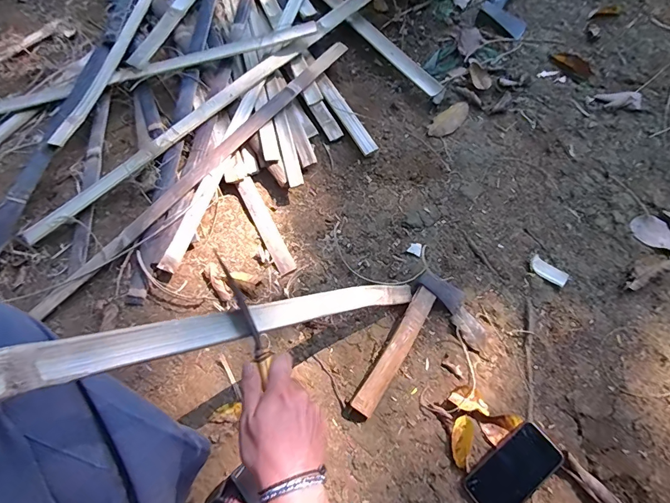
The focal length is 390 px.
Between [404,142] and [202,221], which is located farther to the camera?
[404,142]

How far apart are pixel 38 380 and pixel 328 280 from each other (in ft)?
1.62

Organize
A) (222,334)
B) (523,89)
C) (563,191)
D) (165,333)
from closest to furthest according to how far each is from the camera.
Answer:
(165,333) < (222,334) < (563,191) < (523,89)

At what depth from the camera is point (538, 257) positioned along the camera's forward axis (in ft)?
2.46

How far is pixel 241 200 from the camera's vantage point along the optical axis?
31.01 inches

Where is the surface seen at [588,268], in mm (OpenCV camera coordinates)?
(482, 32, 748)

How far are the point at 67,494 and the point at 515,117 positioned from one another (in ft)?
3.28

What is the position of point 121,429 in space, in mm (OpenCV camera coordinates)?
(-240, 200, 446)

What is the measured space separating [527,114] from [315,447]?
84.5 cm

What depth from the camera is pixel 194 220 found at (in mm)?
744

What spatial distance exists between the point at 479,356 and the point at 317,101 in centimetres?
60.5

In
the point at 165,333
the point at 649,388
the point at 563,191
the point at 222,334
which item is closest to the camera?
the point at 165,333

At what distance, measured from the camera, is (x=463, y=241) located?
76.2 centimetres

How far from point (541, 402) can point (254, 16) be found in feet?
3.32

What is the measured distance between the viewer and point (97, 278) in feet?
2.33

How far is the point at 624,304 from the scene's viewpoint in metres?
0.72

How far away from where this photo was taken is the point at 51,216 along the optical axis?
28.79 inches

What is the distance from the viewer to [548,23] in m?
1.00

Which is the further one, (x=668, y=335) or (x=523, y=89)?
(x=523, y=89)

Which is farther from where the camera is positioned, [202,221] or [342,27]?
[342,27]

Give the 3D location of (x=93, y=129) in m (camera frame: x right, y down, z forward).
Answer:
(-0.513, -0.260, 0.839)

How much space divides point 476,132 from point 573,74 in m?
0.32

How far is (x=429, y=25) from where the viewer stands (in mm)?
985
